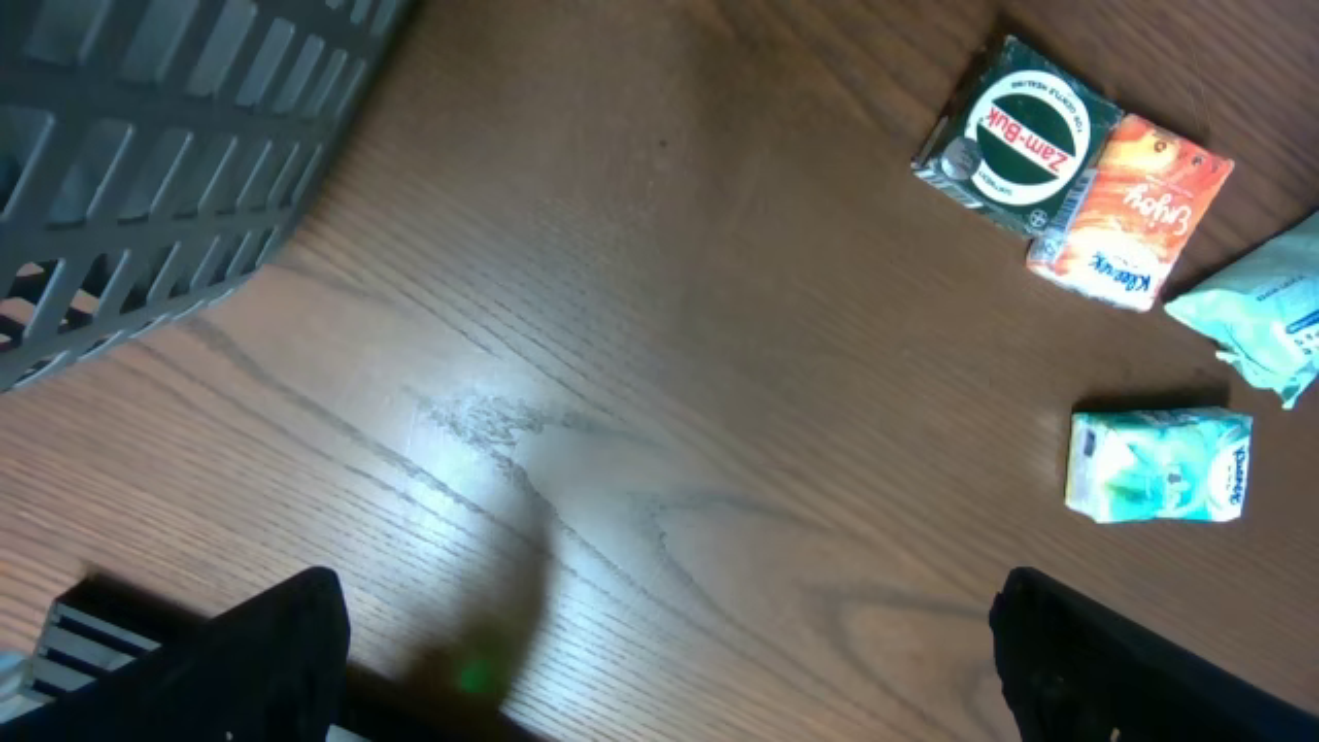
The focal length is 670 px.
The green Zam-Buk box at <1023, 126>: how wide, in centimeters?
Around 6.8cm.
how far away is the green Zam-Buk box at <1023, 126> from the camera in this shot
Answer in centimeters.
Around 28.7cm.
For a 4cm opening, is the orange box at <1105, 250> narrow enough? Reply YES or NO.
NO.
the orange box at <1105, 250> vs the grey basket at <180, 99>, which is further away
The orange box.
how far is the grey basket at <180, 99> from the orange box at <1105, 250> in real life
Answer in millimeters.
Around 343mm.
